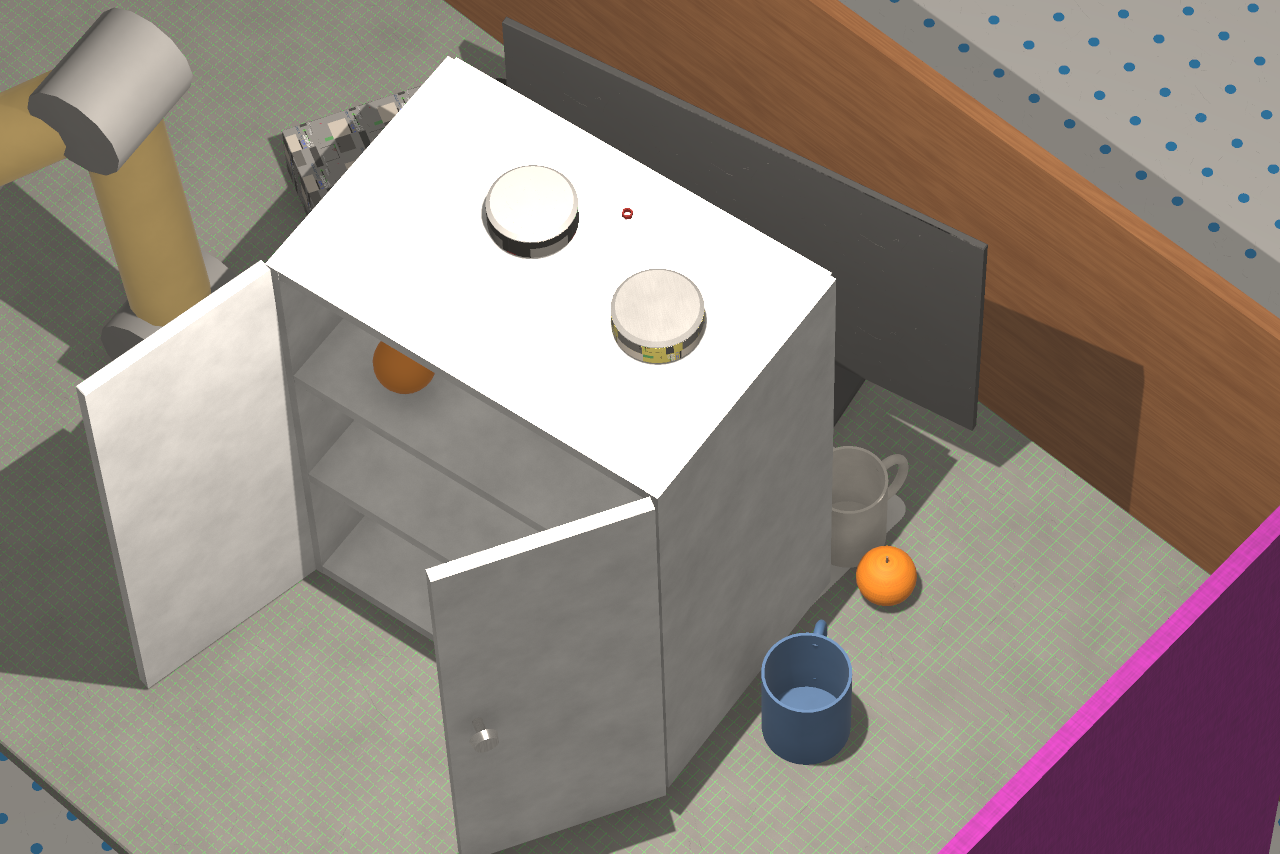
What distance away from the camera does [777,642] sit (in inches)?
198.40

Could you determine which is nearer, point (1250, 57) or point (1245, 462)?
point (1245, 462)

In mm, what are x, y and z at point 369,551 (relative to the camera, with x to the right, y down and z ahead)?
(-273, 126, 5211)

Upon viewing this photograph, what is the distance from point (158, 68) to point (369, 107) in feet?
1.83

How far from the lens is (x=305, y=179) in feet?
17.64

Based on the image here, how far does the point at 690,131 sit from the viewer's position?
498.4 cm

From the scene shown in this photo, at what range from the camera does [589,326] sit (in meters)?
4.70

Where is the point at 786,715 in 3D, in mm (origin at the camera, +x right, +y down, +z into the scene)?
(142, 280, 5014)

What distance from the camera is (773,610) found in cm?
508.0

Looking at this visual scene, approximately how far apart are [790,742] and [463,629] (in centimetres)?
52.1

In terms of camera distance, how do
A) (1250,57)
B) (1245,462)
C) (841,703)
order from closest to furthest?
(841,703)
(1245,462)
(1250,57)

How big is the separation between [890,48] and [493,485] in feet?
2.55

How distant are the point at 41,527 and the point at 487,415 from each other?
61.5 centimetres

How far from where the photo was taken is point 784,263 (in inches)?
186.21

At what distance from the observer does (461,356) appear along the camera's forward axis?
4.68 metres

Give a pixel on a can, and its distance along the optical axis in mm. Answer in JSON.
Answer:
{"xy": [532, 211], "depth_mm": 4723}

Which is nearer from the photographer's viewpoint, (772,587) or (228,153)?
(772,587)

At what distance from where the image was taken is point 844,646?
5.16m
